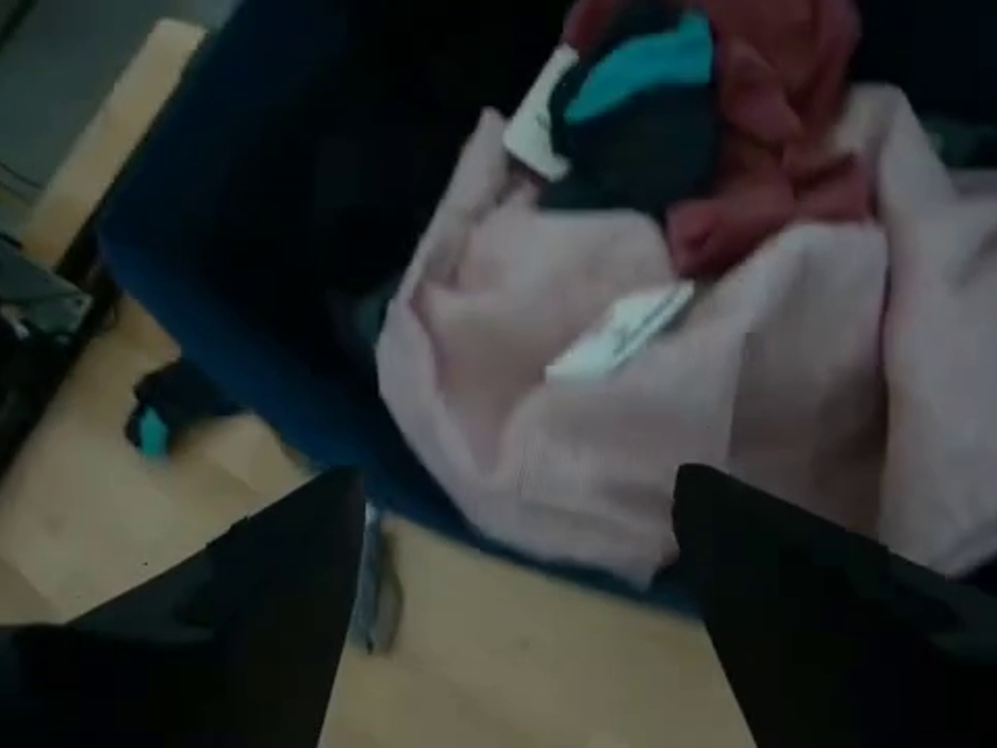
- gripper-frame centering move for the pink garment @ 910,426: Right by 12.6 centimetres, down by 2.8 centimetres.
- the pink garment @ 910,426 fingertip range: 15.5 centimetres.
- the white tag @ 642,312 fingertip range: 12.7 centimetres.
